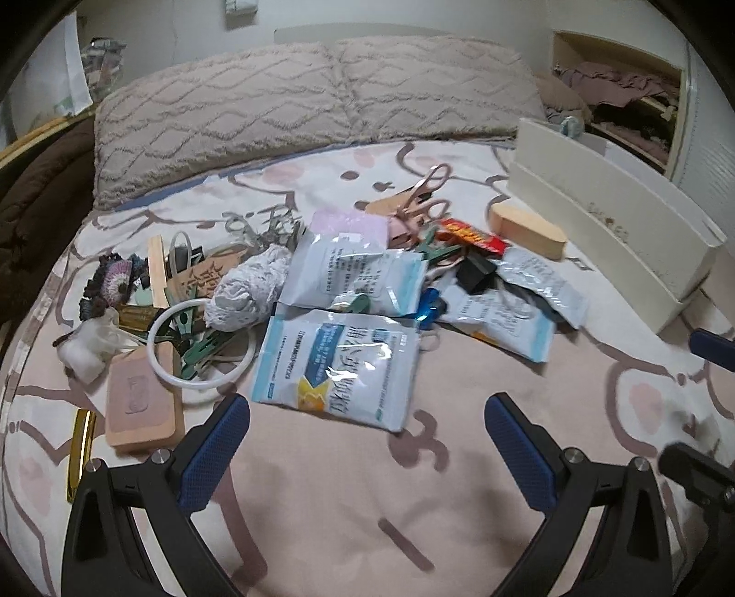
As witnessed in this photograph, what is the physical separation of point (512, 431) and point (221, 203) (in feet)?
1.32

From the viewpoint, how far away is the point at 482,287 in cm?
20.1

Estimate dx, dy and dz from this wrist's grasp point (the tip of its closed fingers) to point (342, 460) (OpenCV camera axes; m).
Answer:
(-0.012, 0.041, 0.002)

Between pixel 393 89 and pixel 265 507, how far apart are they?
31.17 inches

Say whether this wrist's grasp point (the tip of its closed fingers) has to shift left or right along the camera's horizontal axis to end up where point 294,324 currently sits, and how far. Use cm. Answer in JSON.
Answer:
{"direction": "left", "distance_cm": 4.5}

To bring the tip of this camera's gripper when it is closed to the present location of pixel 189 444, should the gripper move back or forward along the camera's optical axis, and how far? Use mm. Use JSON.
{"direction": "back", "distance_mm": 61}

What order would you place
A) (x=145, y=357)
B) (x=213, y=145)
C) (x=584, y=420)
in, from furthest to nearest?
1. (x=213, y=145)
2. (x=145, y=357)
3. (x=584, y=420)

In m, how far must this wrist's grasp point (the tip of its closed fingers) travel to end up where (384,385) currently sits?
0.02

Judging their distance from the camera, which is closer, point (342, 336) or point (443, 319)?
point (342, 336)

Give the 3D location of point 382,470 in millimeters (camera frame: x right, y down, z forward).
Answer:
(9, 79, 128)

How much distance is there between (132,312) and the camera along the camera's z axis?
0.19 metres

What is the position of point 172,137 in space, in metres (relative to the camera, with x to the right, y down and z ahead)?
(-0.406, -0.375, 0.402)

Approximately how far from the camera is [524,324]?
17.6 cm

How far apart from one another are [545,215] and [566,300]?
0.626 feet

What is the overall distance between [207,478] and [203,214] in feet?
1.18

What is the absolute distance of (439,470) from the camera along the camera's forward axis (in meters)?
0.12

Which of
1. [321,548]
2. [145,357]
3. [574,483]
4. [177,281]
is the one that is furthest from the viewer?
[177,281]

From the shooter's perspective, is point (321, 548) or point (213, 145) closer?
point (321, 548)

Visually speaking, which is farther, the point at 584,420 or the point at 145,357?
the point at 145,357

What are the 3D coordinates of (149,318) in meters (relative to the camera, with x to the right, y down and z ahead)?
(-0.178, 0.002, 0.184)

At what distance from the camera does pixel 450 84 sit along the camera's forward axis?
1.770ft

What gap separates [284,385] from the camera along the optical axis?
15.8 centimetres

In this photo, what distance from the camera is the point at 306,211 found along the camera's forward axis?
306 millimetres

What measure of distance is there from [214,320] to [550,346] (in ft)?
0.74

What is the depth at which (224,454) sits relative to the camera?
8.1 centimetres

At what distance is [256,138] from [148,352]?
0.51 m

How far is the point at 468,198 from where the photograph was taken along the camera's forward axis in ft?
1.04
